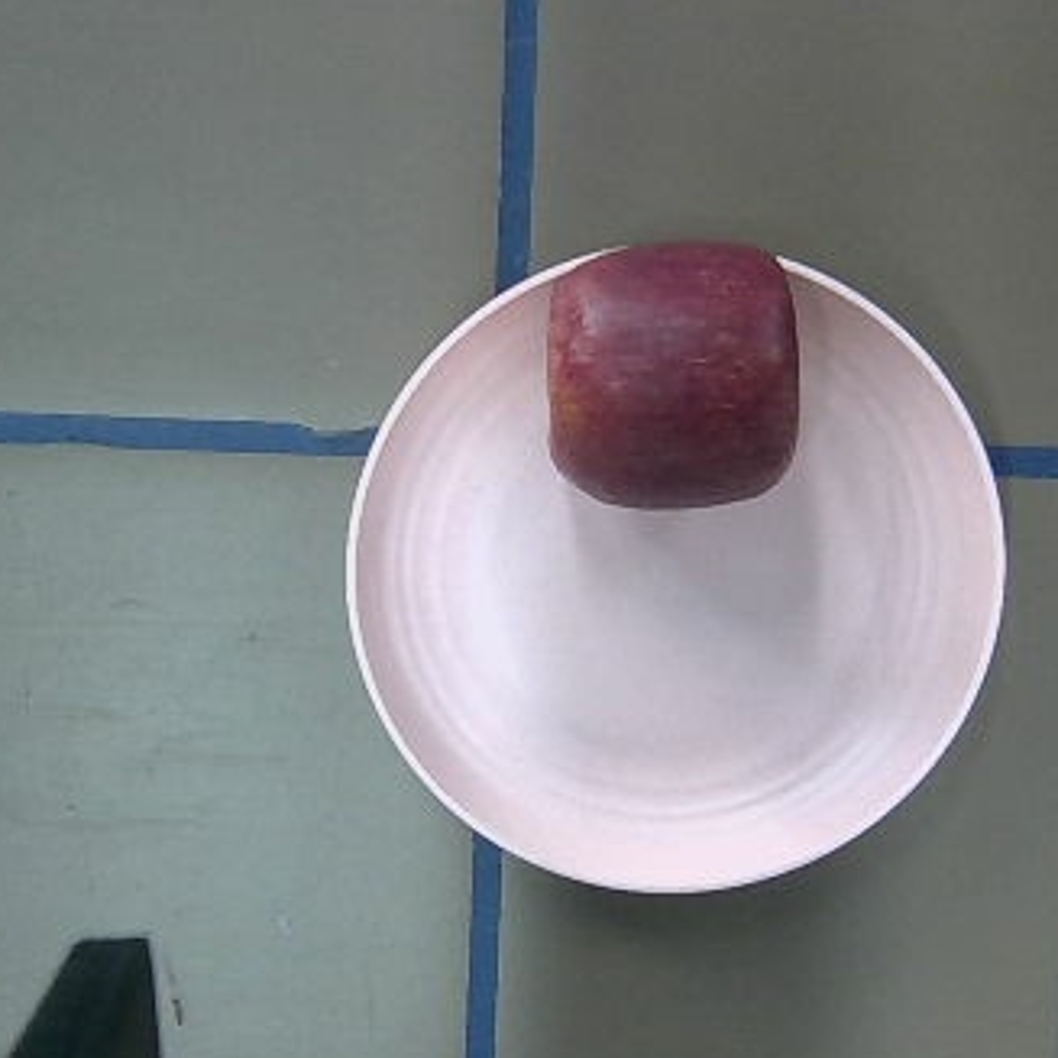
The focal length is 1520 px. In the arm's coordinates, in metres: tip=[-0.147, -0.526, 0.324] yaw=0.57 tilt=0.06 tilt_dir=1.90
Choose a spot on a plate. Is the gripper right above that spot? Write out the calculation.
Plate: pixel (671, 710)
Going straight down, the gripper lands at: (545, 577)
Error right in the picture ≈ 0.039 m
Error up in the picture ≈ -0.043 m
Picture right, in the arm's axes = (cos(yaw), sin(yaw)) = (cos(0.57), sin(0.57)) = (0.842, 0.540)
Picture up, in the arm's axes = (-sin(yaw), cos(yaw)) = (-0.540, 0.842)
Move = error right * picture right + error up * picture up = 0.039 * (0.842, 0.540) + (-0.043) * (-0.540, 0.842) = (0.056, -0.015) m
Goal = tip + move = (-0.147, -0.526) + (0.056, -0.015) = (-0.091, -0.541) m
Distance to move = sqrt(0.056^2 + (-0.015)^2) = 0.058 m
Lined up (within 0.02 m)? 0.058 >= 0.02, so no
